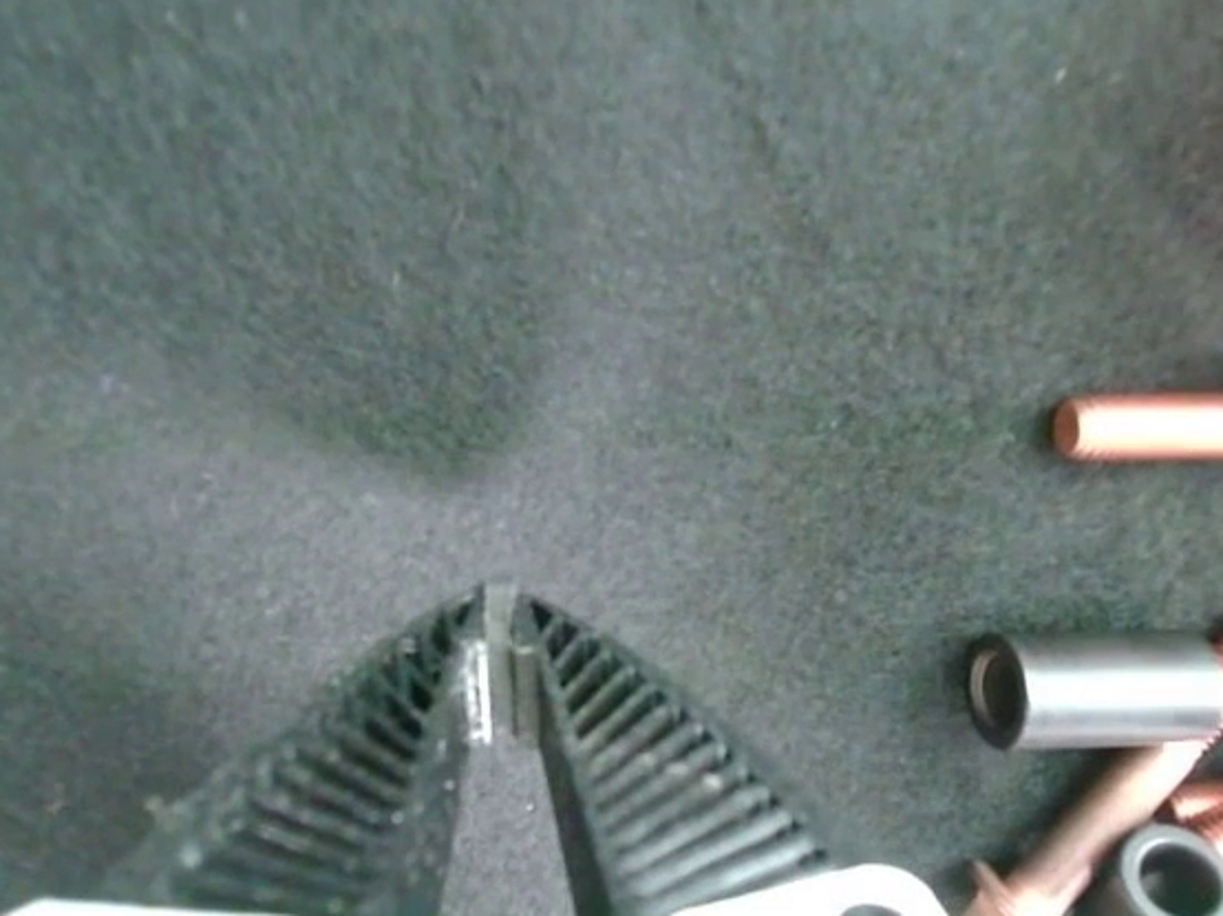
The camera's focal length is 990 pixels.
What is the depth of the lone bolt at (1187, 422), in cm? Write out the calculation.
Physical size ≈ 1.0 cm
Opposite edges: (1187, 391), (1187, 460)
Size in pixels = 460 - 391 = 69 px
Distance = focal length × physical size / size in pixels = 990 × 1.0 / 69 = 14.3 cm
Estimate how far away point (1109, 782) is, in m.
0.174
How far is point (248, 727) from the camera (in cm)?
16.0
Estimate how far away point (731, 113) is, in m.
0.139
